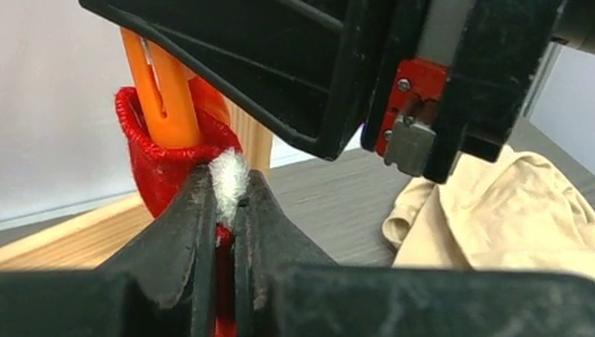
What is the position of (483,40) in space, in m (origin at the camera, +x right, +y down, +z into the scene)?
(0.023, -0.016, 0.074)

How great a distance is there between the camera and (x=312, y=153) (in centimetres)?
10.0

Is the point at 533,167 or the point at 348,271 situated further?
the point at 533,167

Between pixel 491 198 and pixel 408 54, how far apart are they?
550 mm

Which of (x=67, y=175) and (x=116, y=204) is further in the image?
(x=67, y=175)

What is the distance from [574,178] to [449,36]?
2.297ft

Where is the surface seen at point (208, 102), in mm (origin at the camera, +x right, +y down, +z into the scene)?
(-23, -17, 145)

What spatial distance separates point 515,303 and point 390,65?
5.9 cm

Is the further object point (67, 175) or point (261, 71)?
point (67, 175)

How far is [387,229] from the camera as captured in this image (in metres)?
0.594

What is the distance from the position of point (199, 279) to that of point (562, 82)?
77.5 centimetres

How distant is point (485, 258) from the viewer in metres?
0.533

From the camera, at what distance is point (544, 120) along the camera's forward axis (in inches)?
31.31

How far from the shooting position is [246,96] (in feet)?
0.357

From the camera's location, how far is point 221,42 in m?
0.116

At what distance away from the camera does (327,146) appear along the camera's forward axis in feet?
0.324

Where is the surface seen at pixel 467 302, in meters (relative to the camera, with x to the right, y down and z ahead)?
(0.010, 0.008, 0.036)

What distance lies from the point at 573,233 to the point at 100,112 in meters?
0.462

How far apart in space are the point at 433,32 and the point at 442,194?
53.7cm

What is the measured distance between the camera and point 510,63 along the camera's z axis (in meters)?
0.074

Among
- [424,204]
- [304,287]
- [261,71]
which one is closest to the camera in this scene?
[304,287]

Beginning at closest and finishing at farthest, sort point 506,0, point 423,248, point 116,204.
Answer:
point 506,0 < point 116,204 < point 423,248

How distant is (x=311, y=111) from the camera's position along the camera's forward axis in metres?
0.105
